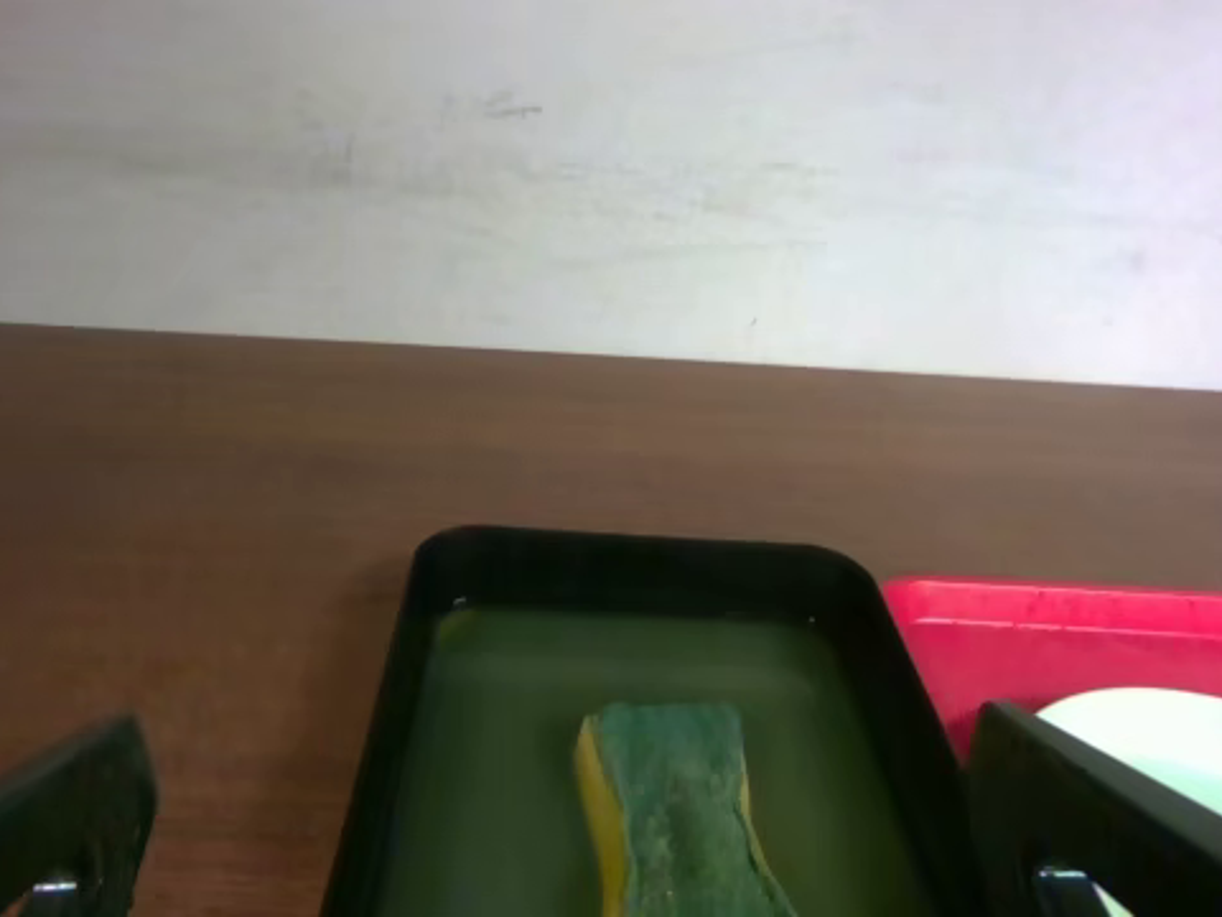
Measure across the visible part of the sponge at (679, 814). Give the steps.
Physical span ≈ 4.9 cm
Edge pixels: (593, 832), (747, 801)
Span in the image = √((747 - 593)² + (832 - 801)²) = 157 px
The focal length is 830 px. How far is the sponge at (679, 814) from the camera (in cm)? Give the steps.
Distance = focal length × physical span / span in the image = 830 × 4.9 / 157 = 25.9 cm
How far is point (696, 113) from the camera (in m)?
0.536
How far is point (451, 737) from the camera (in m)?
0.301
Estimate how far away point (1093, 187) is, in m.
0.558
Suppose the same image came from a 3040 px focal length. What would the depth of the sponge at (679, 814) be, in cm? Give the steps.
Distance = focal length × physical span / span in the image = 3040 × 4.9 / 157 = 94.9 cm
